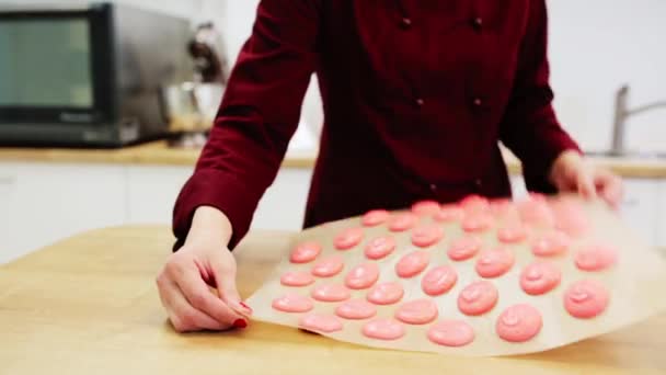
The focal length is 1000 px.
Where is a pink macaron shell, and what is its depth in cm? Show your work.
Location: (586, 299)
Edges: (564, 304), (608, 294)
Size in pixels = sqrt((608 - 564)^2 + (304 - 294)^2) = 45 px
Actual size ≈ 4.0 cm
Depth = focal length * actual size / size in pixels = 1000 * 4.0 / 45 = 88.9 cm
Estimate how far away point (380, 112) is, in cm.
129.0
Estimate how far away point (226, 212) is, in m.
1.025
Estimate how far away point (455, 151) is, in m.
1.317
